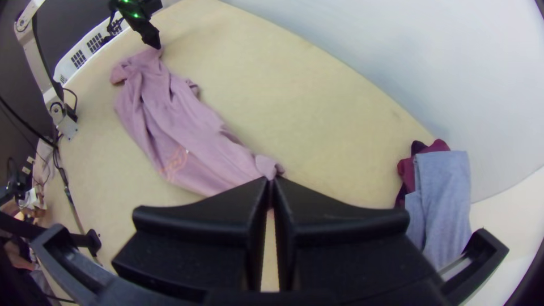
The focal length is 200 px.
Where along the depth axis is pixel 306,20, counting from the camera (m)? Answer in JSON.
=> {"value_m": 0.503}
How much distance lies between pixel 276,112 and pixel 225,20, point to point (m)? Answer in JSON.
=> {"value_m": 0.393}
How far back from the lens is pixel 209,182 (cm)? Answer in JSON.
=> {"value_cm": 29.5}
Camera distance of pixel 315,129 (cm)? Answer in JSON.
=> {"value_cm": 37.9}
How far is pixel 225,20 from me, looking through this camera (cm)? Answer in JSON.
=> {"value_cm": 55.0}
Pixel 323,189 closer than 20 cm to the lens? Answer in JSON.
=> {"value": false}
